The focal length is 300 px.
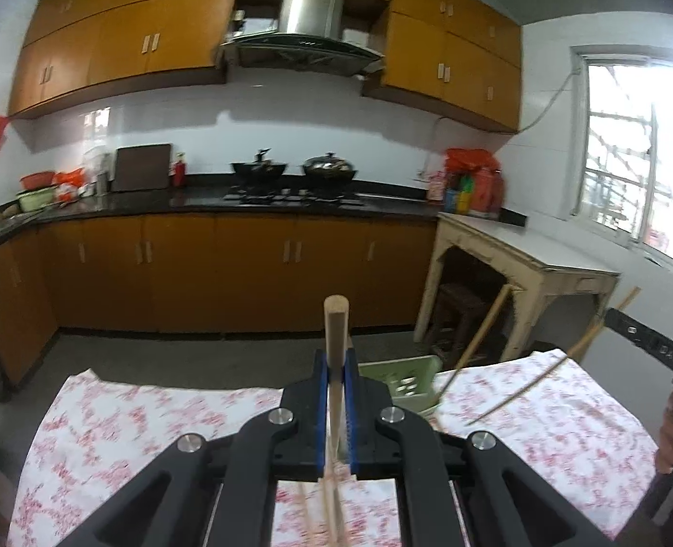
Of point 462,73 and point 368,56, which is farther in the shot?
point 462,73

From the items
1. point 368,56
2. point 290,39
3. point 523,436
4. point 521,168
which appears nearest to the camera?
point 523,436

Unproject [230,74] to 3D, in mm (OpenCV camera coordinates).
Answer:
(-656, -1258, 1459)

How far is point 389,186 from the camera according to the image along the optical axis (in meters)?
1.991

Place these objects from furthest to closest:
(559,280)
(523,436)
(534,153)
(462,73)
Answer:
(534,153)
(462,73)
(559,280)
(523,436)

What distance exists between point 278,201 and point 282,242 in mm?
207

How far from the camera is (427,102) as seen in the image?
159.4cm

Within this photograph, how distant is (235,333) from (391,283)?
0.941m

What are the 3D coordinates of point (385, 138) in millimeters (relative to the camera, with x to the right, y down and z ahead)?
(337, -932, 1862)

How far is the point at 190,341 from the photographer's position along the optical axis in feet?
4.869

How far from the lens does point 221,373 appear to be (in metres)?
1.301

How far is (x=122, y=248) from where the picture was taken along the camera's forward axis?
117.6 cm

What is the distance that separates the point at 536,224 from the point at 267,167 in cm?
170.7

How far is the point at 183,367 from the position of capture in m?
1.279

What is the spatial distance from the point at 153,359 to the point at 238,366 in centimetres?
47.5

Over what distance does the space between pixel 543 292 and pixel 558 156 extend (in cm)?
117.6

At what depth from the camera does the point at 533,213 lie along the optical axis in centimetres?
164.8

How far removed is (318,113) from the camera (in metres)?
1.695

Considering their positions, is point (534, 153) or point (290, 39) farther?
point (534, 153)

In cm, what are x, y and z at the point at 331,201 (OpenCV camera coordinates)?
(-2.4, -37.8, 151.2)

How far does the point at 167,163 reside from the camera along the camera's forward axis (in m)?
1.527

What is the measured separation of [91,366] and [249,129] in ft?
5.416
